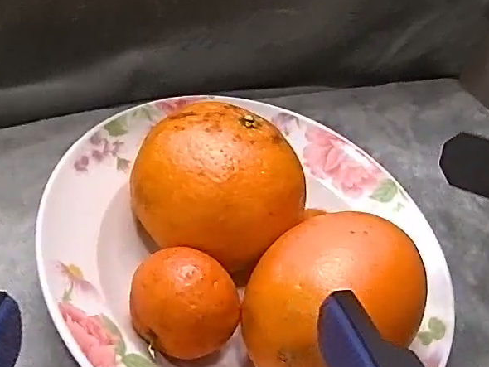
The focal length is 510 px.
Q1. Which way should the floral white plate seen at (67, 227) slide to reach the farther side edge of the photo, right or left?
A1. right

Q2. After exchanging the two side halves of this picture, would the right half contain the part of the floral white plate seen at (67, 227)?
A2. yes

